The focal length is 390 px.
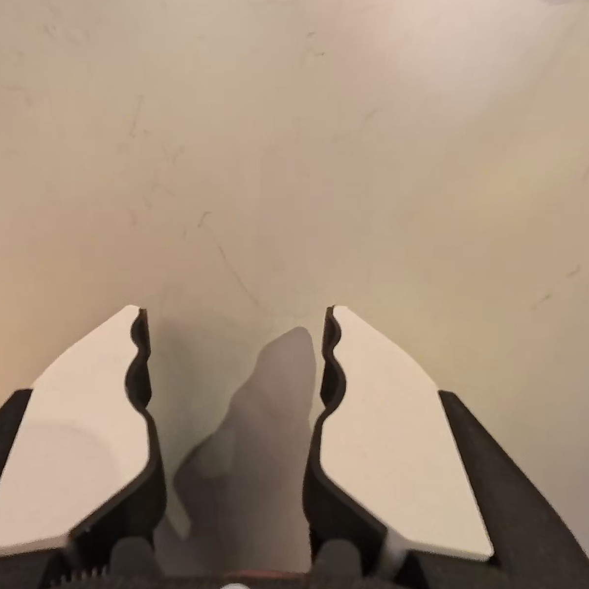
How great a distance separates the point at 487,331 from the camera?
0.177 metres

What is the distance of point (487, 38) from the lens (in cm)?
23.0

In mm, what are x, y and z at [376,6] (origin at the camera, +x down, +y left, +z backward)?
(-139, -35, -222)

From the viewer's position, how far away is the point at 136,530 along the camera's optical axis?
2.49 inches

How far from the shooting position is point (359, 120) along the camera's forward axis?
198 mm

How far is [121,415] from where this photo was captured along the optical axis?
2.97 inches

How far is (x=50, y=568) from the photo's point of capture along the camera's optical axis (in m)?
0.048

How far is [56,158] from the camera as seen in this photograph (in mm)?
160

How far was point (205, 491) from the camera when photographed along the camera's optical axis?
13.1 cm

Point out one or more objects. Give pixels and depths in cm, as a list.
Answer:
- beige table [227, 98]: 18.7 cm
